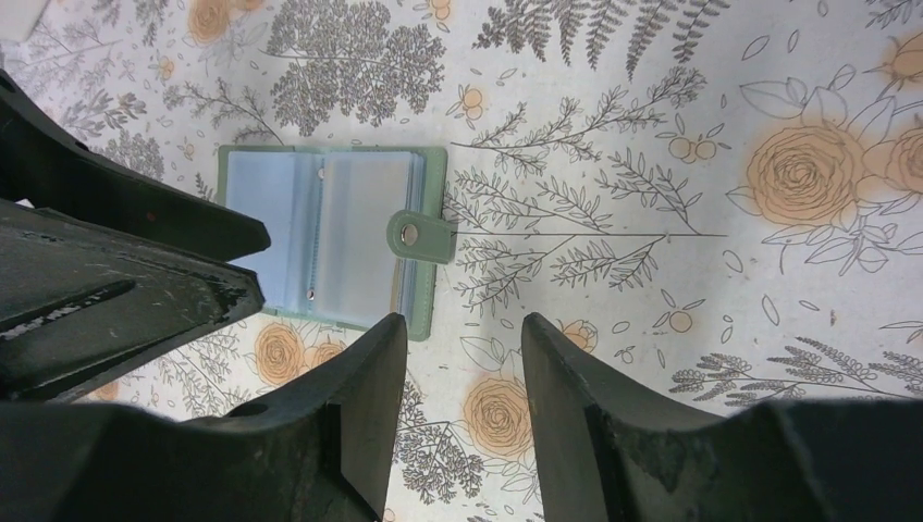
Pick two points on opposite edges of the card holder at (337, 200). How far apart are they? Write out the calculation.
Physical size ~ 9.7 cm
Edges: (332, 322), (334, 148)
Size in the image = sqrt((334 - 332)**2 + (322 - 148)**2) = 174 px
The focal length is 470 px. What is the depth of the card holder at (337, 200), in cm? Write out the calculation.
Distance from the camera = focal length * physical size / size in the image = 470 * 9.7 / 174 = 26.2 cm
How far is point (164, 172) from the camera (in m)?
0.33
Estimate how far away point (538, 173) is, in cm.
23.2
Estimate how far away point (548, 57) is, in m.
0.23
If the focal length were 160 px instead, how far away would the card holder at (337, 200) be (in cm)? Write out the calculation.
Distance from the camera = focal length * physical size / size in the image = 160 * 9.7 / 174 = 8.9 cm
